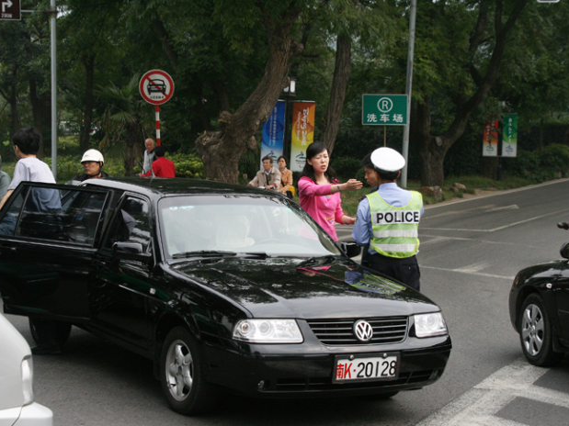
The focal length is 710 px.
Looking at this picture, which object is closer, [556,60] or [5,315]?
[5,315]

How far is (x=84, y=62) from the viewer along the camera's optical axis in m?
28.7

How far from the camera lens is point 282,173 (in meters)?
14.8

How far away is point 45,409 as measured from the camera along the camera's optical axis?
281cm

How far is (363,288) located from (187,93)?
21.2 metres

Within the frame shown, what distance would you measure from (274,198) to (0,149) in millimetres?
65385

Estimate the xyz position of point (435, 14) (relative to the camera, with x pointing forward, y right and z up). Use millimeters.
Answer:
(25661, 5468, 7218)

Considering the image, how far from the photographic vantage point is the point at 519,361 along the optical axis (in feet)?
20.8

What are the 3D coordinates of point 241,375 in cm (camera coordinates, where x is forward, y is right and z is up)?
(404, -25, -93)

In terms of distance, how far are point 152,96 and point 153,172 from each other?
1488 mm

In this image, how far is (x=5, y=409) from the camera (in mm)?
2596

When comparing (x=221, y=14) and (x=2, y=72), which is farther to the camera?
(x=2, y=72)

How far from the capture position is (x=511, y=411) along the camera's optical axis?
4.87 m

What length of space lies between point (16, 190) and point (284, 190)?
27.5 feet

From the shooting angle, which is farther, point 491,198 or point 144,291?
point 491,198

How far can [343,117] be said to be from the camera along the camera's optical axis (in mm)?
40931

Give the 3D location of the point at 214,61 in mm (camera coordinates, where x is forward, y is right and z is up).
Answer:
(23614, -2330, 5044)

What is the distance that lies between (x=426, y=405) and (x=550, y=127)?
4676 cm

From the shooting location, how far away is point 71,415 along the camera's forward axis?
14.9 ft

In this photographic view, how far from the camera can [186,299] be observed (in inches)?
174

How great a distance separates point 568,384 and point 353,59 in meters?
26.6

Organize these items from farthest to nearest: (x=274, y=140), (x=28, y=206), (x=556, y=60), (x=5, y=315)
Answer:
(x=556, y=60)
(x=274, y=140)
(x=5, y=315)
(x=28, y=206)

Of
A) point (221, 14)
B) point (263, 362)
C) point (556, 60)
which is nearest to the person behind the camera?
point (263, 362)
